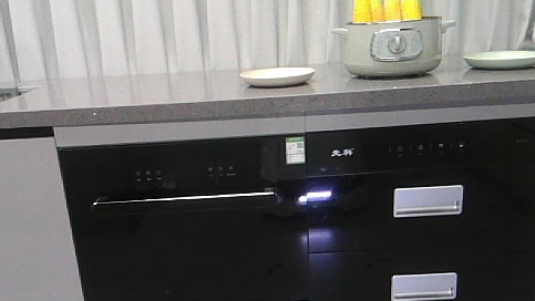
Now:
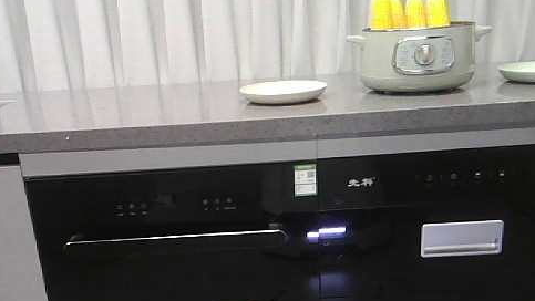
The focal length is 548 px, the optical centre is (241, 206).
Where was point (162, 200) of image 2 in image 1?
[174, 168]
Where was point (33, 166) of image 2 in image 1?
[65, 138]
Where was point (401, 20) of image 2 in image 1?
[379, 15]
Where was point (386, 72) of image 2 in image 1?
[364, 59]
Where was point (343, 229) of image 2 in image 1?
[329, 193]
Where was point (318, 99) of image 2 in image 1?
[307, 82]
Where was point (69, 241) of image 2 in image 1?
[95, 202]
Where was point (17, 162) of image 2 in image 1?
[51, 134]
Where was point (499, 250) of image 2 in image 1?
[460, 211]
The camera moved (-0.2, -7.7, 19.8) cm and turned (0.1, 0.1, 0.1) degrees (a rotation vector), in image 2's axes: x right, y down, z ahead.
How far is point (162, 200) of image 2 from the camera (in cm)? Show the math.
In image 1: (174, 168)
Lens distortion: small
With the camera's turn undone = (174, 168) rotated by (-0.1, -0.1, -0.1) degrees = (173, 169)
Parallax in y = 169 - 200 = -31 px
Pixels from centre = 169 - 206 = -37 px
Depth = (focal length * move down - pixels from centre * move ahead) / parallax = (548 * (-7.7) - (-37) * 19.8) / (-31) = (-4219.6 - (-732.6)) / (-31) = -3487 / (-31) = 112.5 cm
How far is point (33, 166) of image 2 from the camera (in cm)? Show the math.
In image 1: (65, 138)
Lens distortion: small
With the camera's turn undone = (65, 138) rotated by (-0.1, -0.1, -0.1) degrees = (64, 139)
Parallax in x = 64 - 33 = 31 px
Pixels from centre = 64 - 241 = -177 px
Depth = (focal length * move right - pixels from centre * move ahead) / parallax = (548 * (-0.2) - (-177) * 19.8) / 31 = (-109.6 - (-3504.6)) / 31 = 3395 / 31 = 109.5 cm
